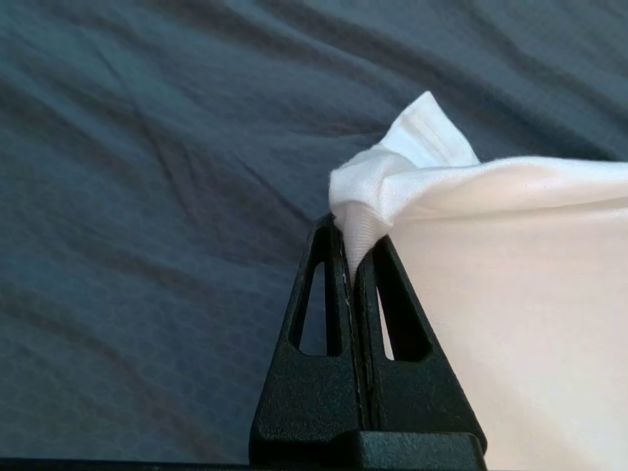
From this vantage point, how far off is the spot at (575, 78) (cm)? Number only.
30.2
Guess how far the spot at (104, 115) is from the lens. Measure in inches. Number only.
7.6
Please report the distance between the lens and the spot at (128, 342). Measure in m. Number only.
0.173
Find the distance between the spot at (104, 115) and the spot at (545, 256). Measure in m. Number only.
0.224
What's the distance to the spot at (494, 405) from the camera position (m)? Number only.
0.196
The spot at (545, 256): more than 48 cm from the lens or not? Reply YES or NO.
NO.
